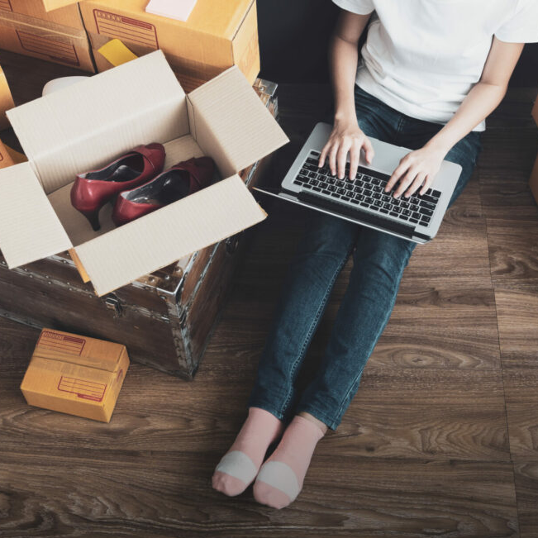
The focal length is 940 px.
Query: Looking at this photo, would you say the open cardboard box located at (x=108, y=137) is nearer to the camera than point (x=278, y=216)? Return JSON.
Result: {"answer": true}
Query: Estimate the camera's range to the laptop located at (x=367, y=190). Give it in metres. Round it. Return JSON.
Result: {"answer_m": 1.9}
Query: How far do you reckon the laptop keyboard located at (x=366, y=194) is from the open cardboard box located at (x=108, y=137) (metres)? Round it. Return JSON.
Result: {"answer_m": 0.5}
Query: What depth does the camera see the laptop keyboard located at (x=366, y=194) at (metres)? Round it. Return JSON.
Result: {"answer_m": 1.9}
